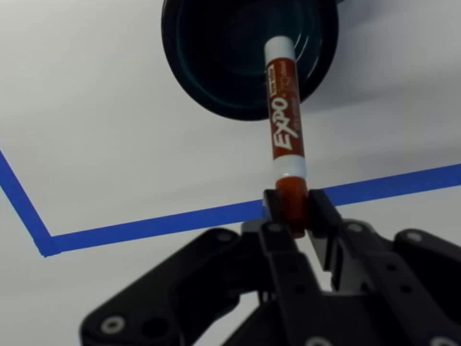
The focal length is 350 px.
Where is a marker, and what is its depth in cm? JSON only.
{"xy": [281, 67], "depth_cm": 20.3}
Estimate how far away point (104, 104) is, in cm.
32.8
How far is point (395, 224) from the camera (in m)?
0.37
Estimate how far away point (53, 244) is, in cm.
41.7
